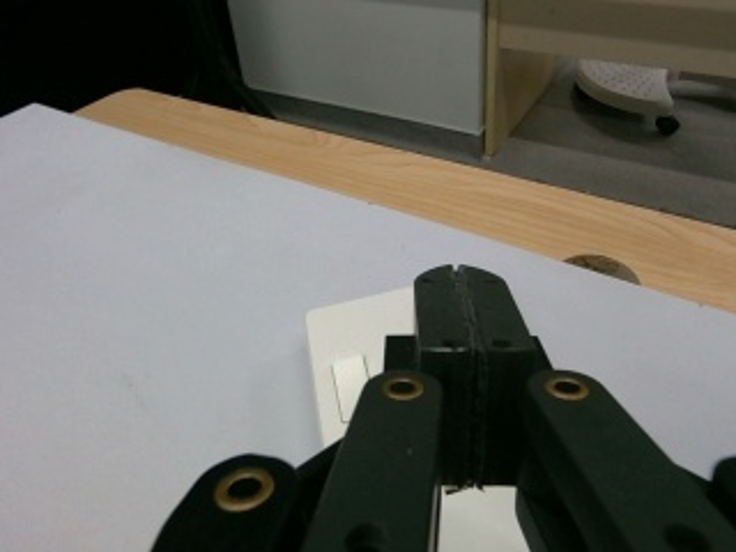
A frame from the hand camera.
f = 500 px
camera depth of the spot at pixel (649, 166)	1.353 metres
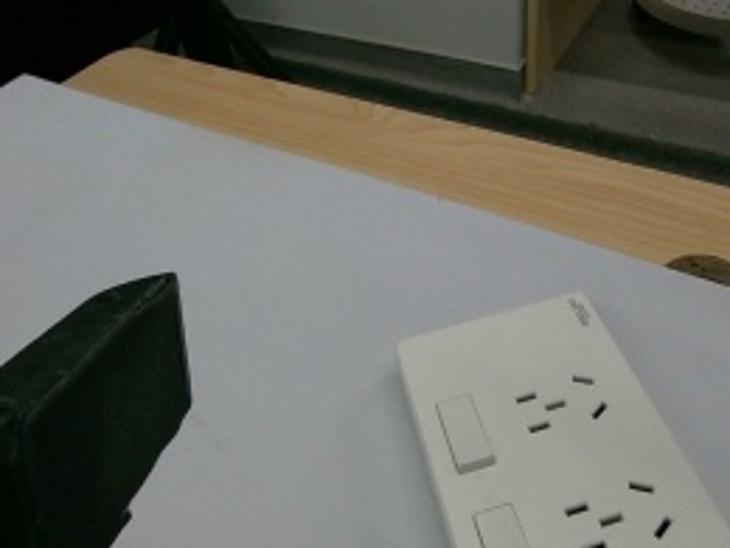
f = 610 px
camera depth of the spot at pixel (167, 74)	0.540 metres
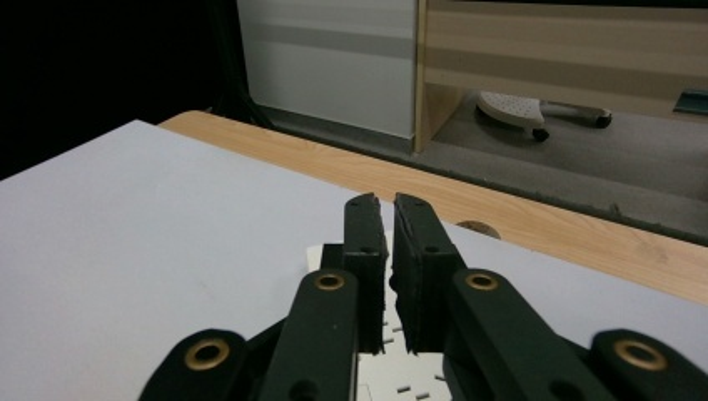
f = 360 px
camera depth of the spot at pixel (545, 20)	1.105 metres
